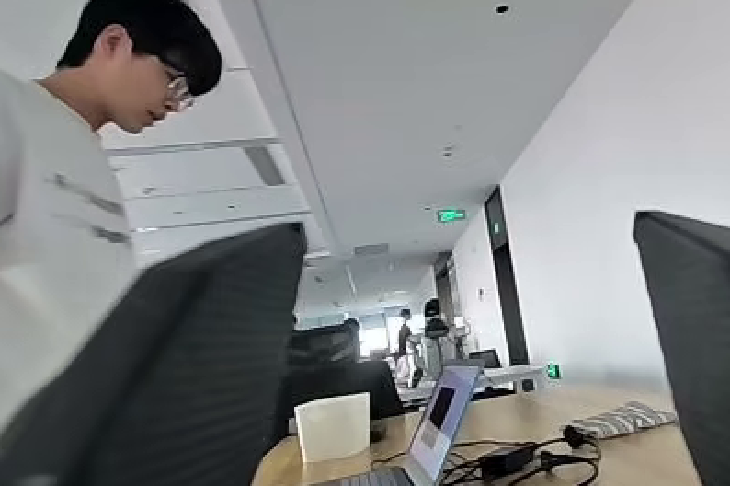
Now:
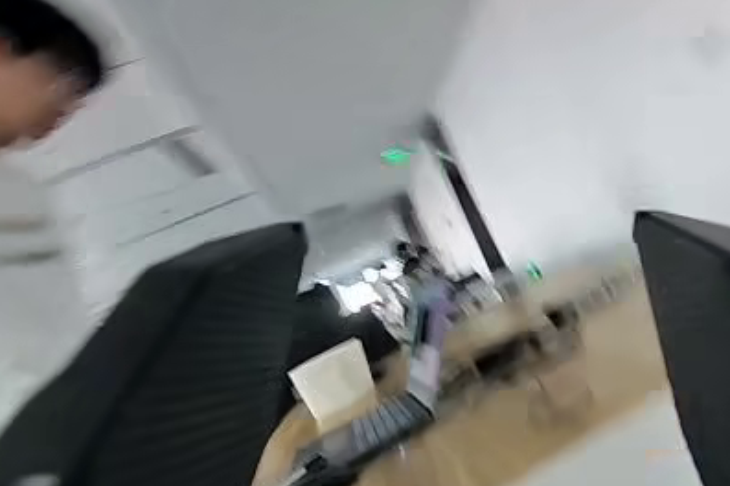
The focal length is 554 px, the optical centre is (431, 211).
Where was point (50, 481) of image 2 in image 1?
on the gripper
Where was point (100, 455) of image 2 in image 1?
on the gripper
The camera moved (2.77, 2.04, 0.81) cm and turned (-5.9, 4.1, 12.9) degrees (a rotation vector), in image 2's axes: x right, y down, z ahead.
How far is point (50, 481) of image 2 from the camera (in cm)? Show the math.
In image 1: it moves with the camera, so can't triangulate
Depth ~ 4.9 cm
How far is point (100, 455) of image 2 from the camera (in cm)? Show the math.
In image 1: it moves with the camera, so can't triangulate
Depth ~ 5.3 cm
